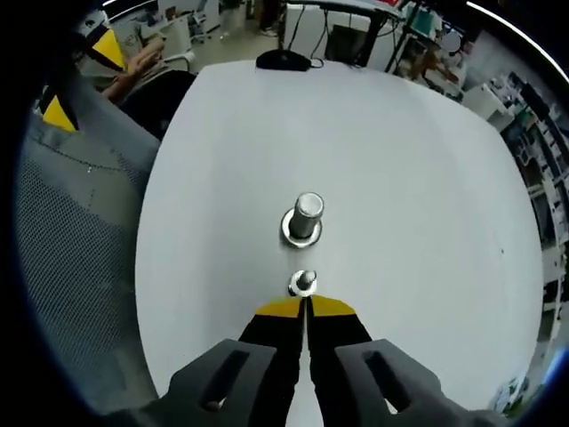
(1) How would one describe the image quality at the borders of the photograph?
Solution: The image has a wide-angle, fisheye appearance, with dark vignetting around its borders.
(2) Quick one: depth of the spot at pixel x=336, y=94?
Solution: About 10.9 inches.
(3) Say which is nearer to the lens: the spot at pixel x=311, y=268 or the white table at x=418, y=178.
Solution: The spot at pixel x=311, y=268.
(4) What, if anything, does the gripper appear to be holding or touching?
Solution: The gripper's closed tips are right beside the smaller upright object on the table, but it is unclear whether they are touching it.
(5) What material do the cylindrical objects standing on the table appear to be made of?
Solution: They appear to be made of a shiny, silver-coloured metal.
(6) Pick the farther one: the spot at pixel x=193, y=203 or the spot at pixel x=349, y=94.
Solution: The spot at pixel x=349, y=94.
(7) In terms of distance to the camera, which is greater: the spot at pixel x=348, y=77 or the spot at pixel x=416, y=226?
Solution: The spot at pixel x=348, y=77.
